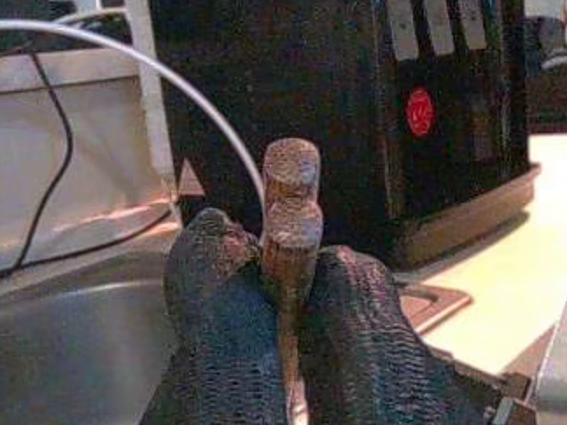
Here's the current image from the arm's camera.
### Kindly provide the distance between the surface at [408, 259] and the surface at [340, 107]. I need it in millimetres. Number only.
147

### how far is it the surface at [515, 198] to the surface at [406, 55]
I need it in millimetres. Number only.
213

### The surface at [552, 396] is less than 50 mm from camera, true? (yes/no)
no

### How much distance separates the camera from the surface at [406, 55]? I need it in millimetres. Number only.
641

### Is the surface at [186, 368] or the surface at [340, 107] the nearer one?
surface at [186, 368]

### Checking: how far is the surface at [552, 396] from the surface at [186, 368]? I need it in millimetres. Number only.
77

### the surface at [233, 236] vs the surface at [515, 198], which is further away
surface at [515, 198]

